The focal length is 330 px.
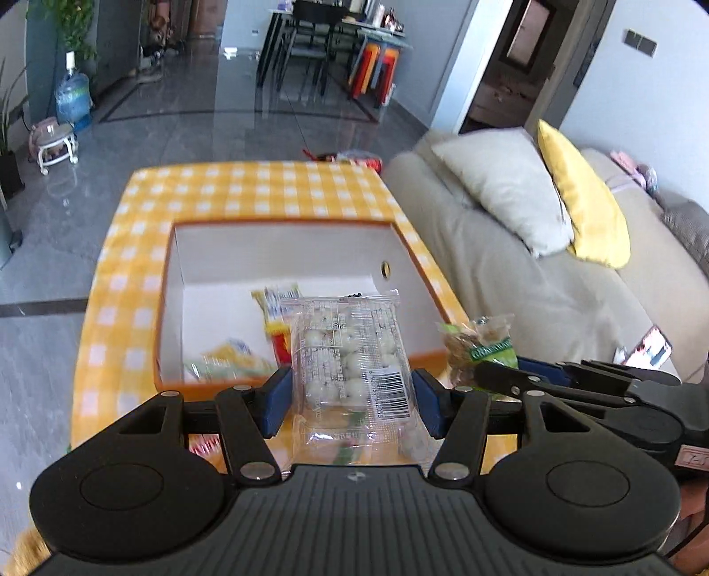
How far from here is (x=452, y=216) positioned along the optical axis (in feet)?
2.633

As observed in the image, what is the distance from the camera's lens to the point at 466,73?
189.5cm

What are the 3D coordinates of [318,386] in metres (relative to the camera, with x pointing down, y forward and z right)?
(0.039, 0.139, -0.016)

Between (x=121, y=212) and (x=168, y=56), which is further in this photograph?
(x=168, y=56)

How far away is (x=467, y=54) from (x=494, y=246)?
195.6cm

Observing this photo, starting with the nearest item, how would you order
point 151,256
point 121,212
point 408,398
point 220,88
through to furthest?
point 408,398 → point 151,256 → point 121,212 → point 220,88

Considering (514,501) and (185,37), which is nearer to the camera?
(514,501)

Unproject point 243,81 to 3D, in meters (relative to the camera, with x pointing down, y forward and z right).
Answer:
(-1.964, 2.447, -1.035)

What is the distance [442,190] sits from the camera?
0.869m

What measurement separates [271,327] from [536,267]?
60.2cm

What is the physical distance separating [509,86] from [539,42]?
1263 millimetres

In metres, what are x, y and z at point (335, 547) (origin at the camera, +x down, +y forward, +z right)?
(0.040, 0.041, -0.003)

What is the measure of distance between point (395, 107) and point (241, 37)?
262.7cm

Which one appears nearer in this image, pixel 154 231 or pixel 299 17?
pixel 154 231

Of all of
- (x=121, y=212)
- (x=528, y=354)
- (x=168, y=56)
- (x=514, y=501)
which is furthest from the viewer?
(x=168, y=56)

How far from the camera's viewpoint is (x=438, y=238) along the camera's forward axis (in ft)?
2.648

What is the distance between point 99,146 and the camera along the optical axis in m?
1.331

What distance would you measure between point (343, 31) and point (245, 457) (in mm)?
3649

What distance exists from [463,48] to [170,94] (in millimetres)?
2274

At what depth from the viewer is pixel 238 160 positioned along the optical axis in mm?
1496

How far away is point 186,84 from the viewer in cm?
221.1

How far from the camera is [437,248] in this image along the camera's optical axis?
2.645 feet

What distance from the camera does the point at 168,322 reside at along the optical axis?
1.003ft
